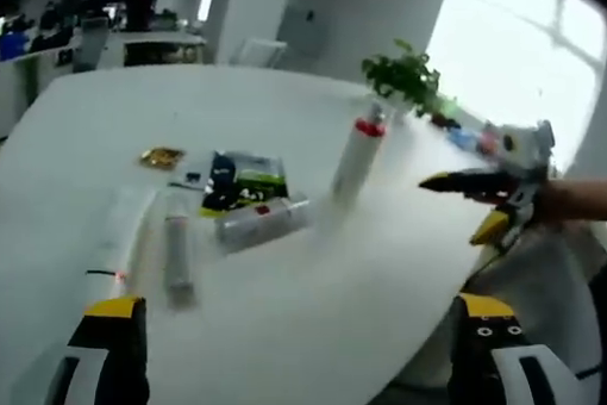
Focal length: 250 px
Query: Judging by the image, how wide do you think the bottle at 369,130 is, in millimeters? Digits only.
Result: 42
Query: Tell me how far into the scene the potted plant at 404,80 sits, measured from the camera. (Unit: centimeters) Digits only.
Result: 89.8
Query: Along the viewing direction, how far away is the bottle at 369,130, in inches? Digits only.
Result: 12.7
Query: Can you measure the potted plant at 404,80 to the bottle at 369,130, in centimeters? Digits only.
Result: 75.0
